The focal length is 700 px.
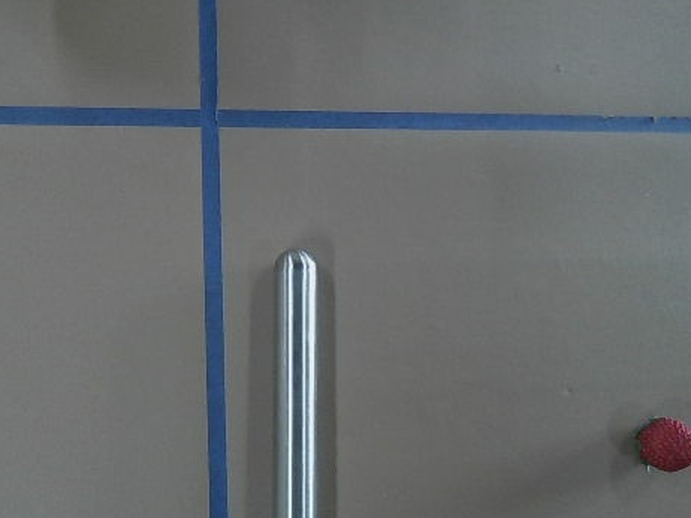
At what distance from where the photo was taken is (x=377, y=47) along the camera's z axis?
403 mm

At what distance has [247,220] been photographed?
1.257 feet

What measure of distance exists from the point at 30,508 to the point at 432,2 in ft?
1.17

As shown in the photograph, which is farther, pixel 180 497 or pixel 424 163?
pixel 424 163

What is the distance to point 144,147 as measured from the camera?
37.6cm

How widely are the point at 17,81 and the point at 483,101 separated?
0.26 meters

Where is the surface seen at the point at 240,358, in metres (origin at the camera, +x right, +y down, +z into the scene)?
(-0.058, 0.054, 0.377)

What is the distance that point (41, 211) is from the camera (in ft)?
1.19

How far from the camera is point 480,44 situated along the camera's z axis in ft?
1.36

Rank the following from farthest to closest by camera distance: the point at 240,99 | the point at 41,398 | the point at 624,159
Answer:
the point at 624,159 → the point at 240,99 → the point at 41,398

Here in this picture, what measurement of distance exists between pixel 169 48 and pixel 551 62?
8.65 inches

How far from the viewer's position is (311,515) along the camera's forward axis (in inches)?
14.30

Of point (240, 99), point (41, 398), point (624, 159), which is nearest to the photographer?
point (41, 398)

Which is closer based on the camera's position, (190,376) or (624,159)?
(190,376)

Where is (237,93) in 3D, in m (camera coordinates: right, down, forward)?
(-0.060, -0.091, 0.387)

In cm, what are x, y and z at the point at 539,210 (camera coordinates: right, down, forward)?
(11.3, -2.8, 41.4)

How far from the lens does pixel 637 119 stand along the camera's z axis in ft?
1.41

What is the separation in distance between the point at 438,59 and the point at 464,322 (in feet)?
0.50

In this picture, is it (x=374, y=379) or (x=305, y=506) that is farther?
(x=374, y=379)

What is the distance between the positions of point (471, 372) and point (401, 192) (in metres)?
0.11

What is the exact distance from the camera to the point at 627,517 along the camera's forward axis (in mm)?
410

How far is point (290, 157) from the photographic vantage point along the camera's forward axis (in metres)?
0.39

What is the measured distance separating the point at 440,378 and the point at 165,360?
0.506 feet
